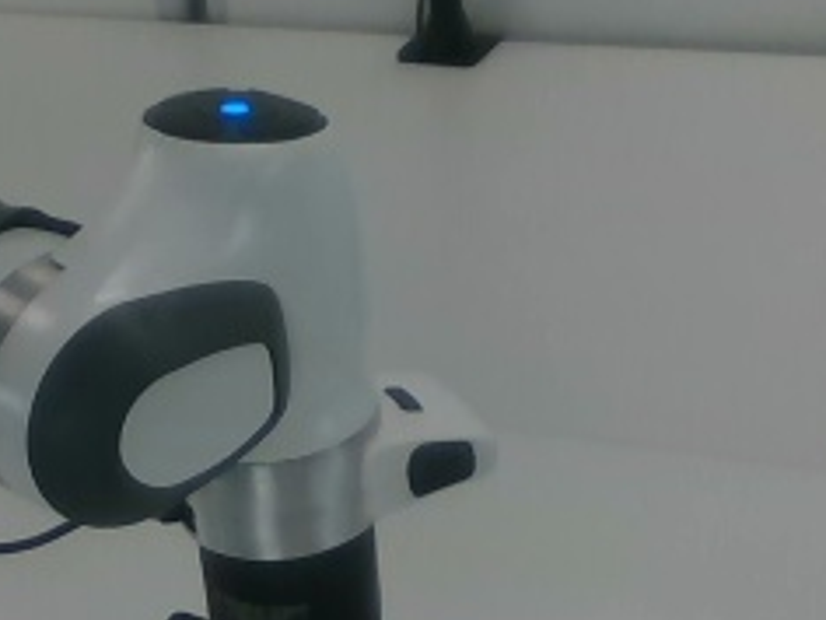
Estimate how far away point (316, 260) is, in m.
0.784
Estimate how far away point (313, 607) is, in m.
0.868
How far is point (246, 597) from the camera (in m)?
0.870
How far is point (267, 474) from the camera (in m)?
0.824
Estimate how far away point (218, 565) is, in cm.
87.0
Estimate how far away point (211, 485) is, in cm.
83.6
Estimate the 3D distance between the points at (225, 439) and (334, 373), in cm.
7.1
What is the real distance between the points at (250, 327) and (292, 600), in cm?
15.0
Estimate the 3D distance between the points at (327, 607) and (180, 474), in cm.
13.8
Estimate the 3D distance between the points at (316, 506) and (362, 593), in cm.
6.2
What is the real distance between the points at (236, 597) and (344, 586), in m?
0.045
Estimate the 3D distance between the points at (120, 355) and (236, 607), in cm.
17.8
